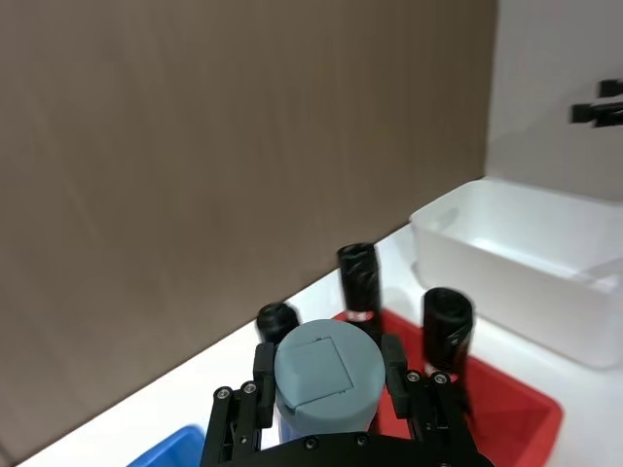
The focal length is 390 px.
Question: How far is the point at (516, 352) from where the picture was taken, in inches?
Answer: 18.8 inches

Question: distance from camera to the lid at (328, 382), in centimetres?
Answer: 16.8 centimetres

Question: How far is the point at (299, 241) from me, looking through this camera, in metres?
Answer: 0.619 metres

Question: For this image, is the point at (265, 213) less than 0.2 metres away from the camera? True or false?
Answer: False

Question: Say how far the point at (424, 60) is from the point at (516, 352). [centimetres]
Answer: 50.5 centimetres

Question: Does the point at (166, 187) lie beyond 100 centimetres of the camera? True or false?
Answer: False

